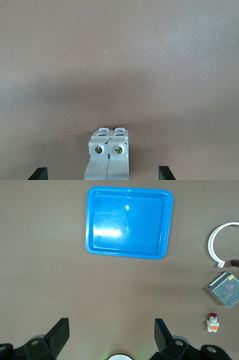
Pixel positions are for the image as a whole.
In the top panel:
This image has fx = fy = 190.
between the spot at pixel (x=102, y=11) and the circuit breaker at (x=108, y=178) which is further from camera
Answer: spot at pixel (x=102, y=11)
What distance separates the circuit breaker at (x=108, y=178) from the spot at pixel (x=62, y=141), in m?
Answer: 0.088
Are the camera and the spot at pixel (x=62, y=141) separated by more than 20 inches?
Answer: No
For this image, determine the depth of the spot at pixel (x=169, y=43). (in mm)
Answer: 198
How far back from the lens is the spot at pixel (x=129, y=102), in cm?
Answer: 20.8
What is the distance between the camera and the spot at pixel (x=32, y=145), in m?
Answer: 0.219
